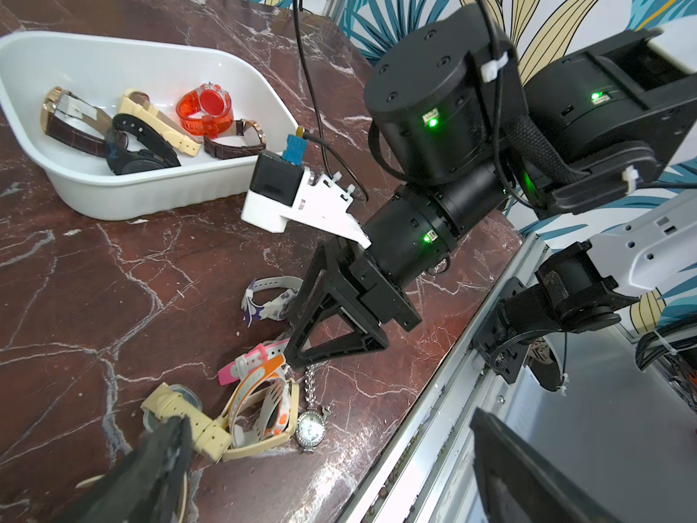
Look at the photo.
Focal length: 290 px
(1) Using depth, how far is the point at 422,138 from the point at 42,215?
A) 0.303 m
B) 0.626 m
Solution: A
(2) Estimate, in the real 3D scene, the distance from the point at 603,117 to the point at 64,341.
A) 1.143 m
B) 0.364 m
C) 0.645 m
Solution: B
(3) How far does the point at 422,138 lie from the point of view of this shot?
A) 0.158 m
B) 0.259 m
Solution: A
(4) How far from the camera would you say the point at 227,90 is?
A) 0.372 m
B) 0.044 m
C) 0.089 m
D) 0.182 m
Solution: A
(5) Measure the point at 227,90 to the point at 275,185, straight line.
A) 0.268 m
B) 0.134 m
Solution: A
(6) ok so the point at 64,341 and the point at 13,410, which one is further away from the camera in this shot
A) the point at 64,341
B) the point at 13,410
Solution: A
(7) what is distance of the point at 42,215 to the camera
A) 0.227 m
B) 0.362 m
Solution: A
